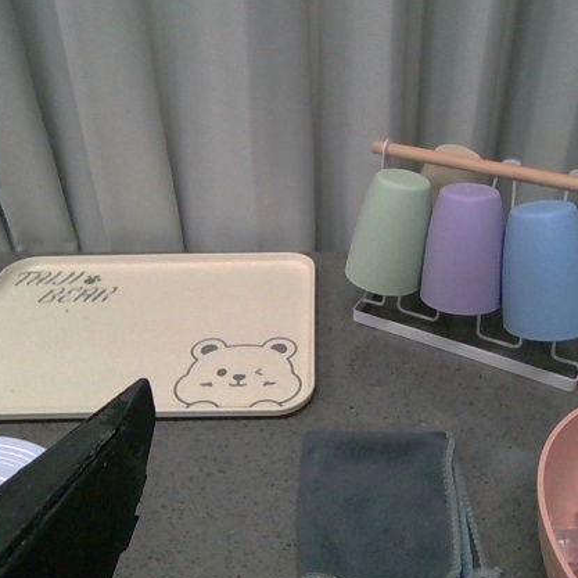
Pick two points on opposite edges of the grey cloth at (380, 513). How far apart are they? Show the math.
Actual span ≈ 12.1 cm
Endpoints: (297, 513), (470, 513)
Span in the image = 470 − 297 = 173 px
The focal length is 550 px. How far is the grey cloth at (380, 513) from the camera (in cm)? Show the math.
Depth = focal length × actual span / span in the image = 550 × 12.1 / 173 = 38.5 cm
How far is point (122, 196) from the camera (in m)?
0.682
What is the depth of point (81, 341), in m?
0.573
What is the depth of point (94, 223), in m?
0.724
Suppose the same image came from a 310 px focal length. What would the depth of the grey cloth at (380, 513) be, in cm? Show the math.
Depth = focal length × actual span / span in the image = 310 × 12.1 / 173 = 21.7 cm
